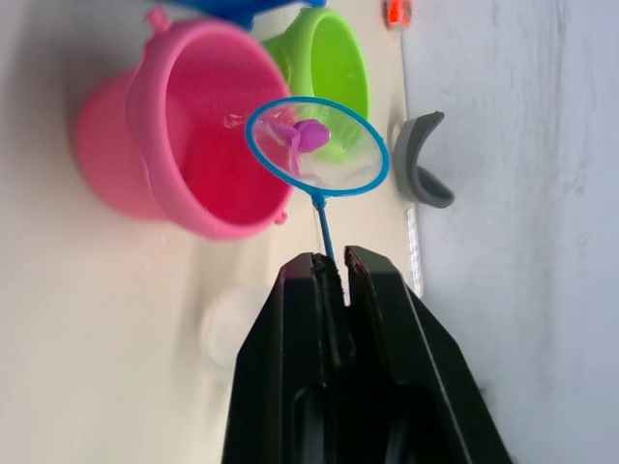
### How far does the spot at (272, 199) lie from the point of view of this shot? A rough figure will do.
21 cm

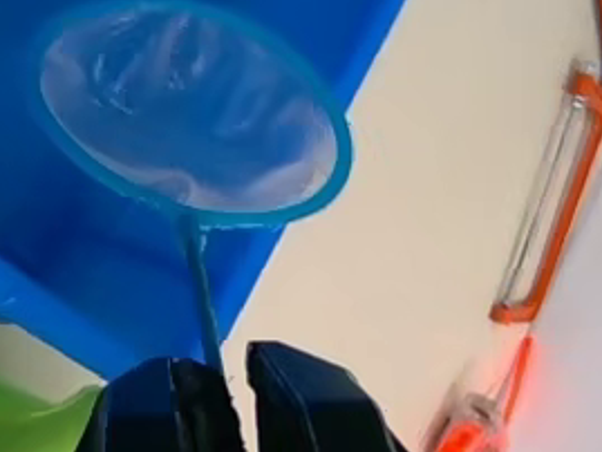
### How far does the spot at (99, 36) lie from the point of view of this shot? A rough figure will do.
20 cm

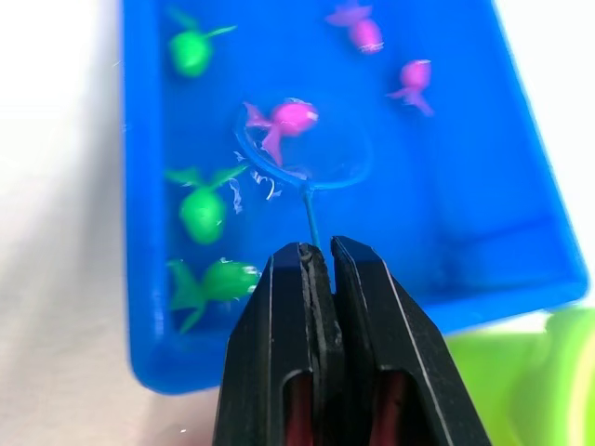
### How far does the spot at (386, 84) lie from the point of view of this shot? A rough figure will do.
24 cm

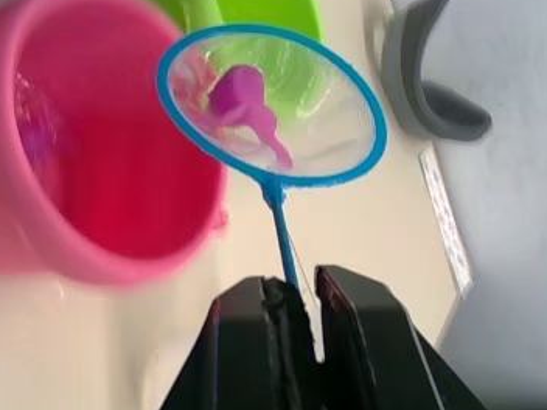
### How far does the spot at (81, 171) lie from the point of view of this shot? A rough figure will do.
27 cm

